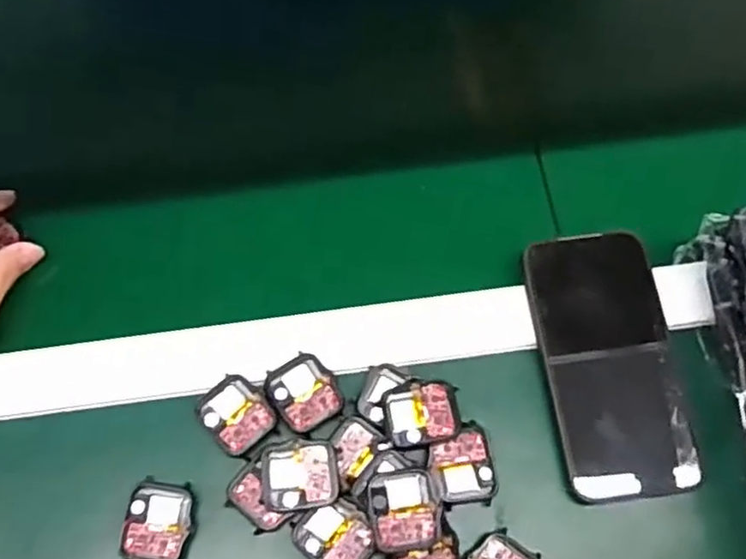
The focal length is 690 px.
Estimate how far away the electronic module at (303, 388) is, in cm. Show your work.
Edge pixels: (286, 362), (324, 422)
True size ≈ 4.2 cm
Size in the image = sqrt((324 - 286)^2 + (422 - 362)^2) = 71 px
Depth = focal length * true size / size in the image = 690 * 4.2 / 71 = 40.8 cm
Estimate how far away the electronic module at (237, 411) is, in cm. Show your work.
Edge pixels: (213, 387), (260, 440)
True size ≈ 4.2 cm
Size in the image = sqrt((260 - 213)^2 + (440 - 387)^2) = 71 px
Depth = focal length * true size / size in the image = 690 * 4.2 / 71 = 40.8 cm
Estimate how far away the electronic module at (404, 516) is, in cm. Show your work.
Edge pixels: (404, 469), (404, 552)
True size ≈ 4.5 cm
Size in the image = 552 - 469 = 83 px
Depth = focal length * true size / size in the image = 690 * 4.5 / 83 = 37.4 cm
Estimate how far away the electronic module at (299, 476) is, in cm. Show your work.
Edge pixels: (261, 475), (338, 475)
True size ≈ 4.3 cm
Size in the image = 338 - 261 = 77 px
Depth = focal length * true size / size in the image = 690 * 4.3 / 77 = 38.5 cm
